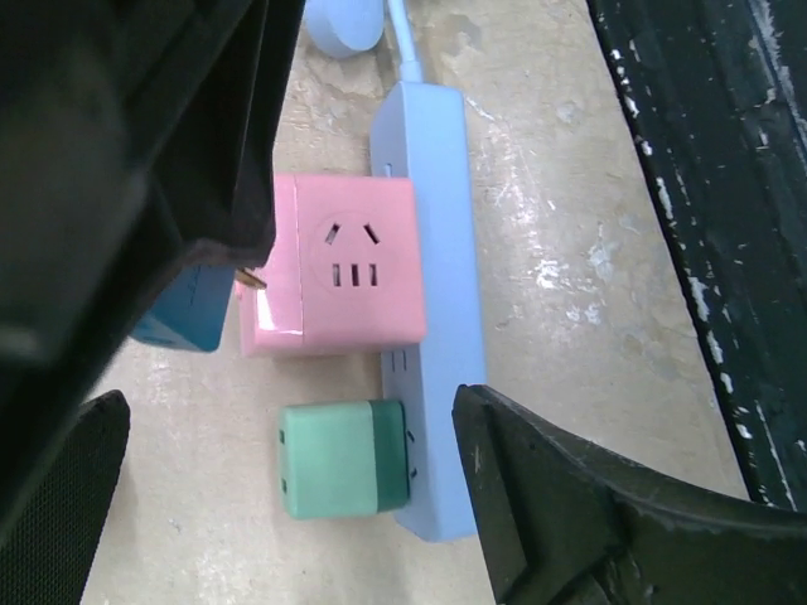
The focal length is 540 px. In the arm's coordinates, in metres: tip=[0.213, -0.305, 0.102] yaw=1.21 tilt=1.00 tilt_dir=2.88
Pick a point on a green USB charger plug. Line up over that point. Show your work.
Green USB charger plug: at (344, 475)
Going straight down, the gripper lands at: (339, 394)
Gap right in the picture ≈ 0.006 m
Gap up in the picture ≈ -0.029 m
Picture right, in the arm's axes = (cos(yaw), sin(yaw)) = (cos(1.21), sin(1.21)) = (0.353, 0.936)
Picture up, in the arm's axes = (-sin(yaw), cos(yaw)) = (-0.936, 0.353)
Move = gap right × picture right + gap up × picture up = 0.006 × (0.353, 0.936) + (-0.029) × (-0.936, 0.353) = (0.029, -0.005) m
New position = tip + move = (0.213, -0.305) + (0.029, -0.005) = (0.242, -0.310) m
Length of the move = √(0.029² + (-0.005)²) = 0.029 m
Lined up to begin with (within 0.02 m)? 0.029 ≥ 0.02, so no
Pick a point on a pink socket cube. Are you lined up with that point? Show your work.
Pink socket cube: at (341, 303)
Going straight down, the gripper lands at: (339, 394)
Gap right in the picture ≈ 0.008 m
Gap up in the picture ≈ 0.031 m
Picture right, in the arm's axes = (cos(yaw), sin(yaw)) = (cos(1.21), sin(1.21)) = (0.353, 0.936)
Picture up, in the arm's axes = (-sin(yaw), cos(yaw)) = (-0.936, 0.353)
Move = gap right × picture right + gap up × picture up = 0.008 × (0.353, 0.936) + 0.031 × (-0.936, 0.353) = (-0.026, 0.018) m
New position = tip + move = (0.213, -0.305) + (-0.026, 0.018) = (0.187, -0.287) m
Length of the move = √((-0.026)² + 0.018²) = 0.032 m
Lined up (within 0.02 m)? 0.032 ≥ 0.02, so no
